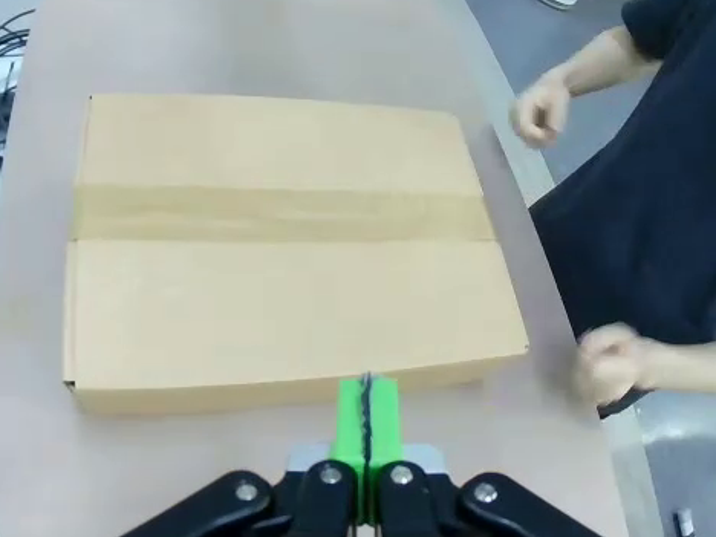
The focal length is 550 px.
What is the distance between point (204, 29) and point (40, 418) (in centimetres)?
49.0

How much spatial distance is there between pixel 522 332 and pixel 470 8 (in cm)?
244.0

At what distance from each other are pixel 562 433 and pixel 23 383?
20.43 inches

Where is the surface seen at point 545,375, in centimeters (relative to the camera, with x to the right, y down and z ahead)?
(20.2, 11.5, 55.7)

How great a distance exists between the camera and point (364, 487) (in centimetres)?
11.3

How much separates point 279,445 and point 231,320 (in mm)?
135

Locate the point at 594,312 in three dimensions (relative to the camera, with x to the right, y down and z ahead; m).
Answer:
(0.310, 0.059, 0.670)

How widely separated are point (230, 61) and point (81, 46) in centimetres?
18.3

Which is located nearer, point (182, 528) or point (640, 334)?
point (182, 528)

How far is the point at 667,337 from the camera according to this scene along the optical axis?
59.1 cm

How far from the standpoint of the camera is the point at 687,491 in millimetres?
1649

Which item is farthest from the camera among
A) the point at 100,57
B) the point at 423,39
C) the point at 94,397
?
the point at 423,39

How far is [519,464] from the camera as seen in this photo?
0.501 metres

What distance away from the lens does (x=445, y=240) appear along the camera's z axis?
1.501ft

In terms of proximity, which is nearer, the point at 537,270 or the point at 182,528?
the point at 182,528

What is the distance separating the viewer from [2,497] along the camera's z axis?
33.9 centimetres

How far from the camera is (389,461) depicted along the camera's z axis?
4.51 inches

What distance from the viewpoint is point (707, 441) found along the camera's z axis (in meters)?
1.781

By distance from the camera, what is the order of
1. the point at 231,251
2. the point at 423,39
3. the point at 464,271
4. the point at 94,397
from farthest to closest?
the point at 423,39 → the point at 464,271 → the point at 231,251 → the point at 94,397

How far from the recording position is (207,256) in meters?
0.380

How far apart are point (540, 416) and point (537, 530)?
19.06 inches

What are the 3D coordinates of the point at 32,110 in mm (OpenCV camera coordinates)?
(-346, -168, 493)
